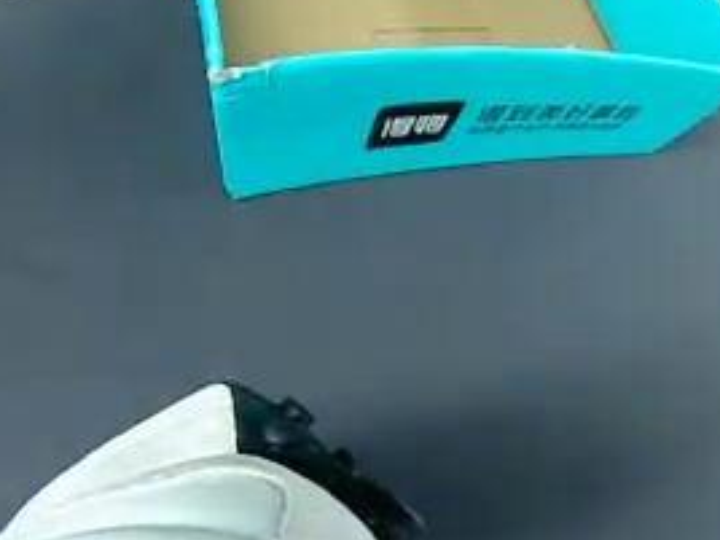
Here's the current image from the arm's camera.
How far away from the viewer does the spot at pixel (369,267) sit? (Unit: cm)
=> approximately 41.4 centimetres
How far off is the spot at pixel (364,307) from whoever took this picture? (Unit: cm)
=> approximately 40.5 centimetres
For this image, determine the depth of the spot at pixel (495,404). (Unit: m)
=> approximately 0.400 metres
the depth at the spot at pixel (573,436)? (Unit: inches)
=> approximately 15.9 inches
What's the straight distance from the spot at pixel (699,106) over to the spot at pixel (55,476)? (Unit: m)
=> approximately 0.572 metres
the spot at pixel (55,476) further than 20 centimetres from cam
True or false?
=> true
